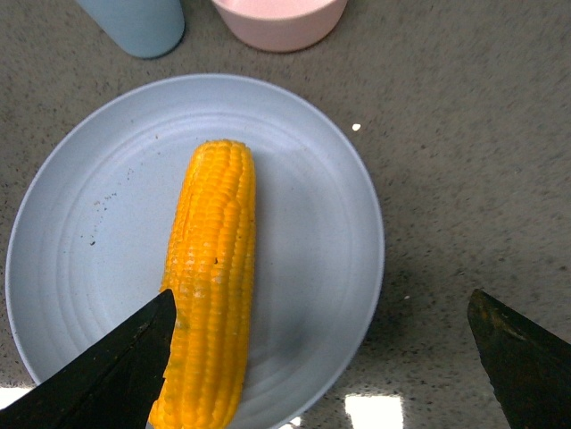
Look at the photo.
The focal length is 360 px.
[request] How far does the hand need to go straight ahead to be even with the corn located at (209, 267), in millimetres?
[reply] About 65 mm, forward only.
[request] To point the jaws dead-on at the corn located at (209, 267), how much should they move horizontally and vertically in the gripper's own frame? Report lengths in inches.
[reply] It's 1.8 in to the left and 1.6 in down.
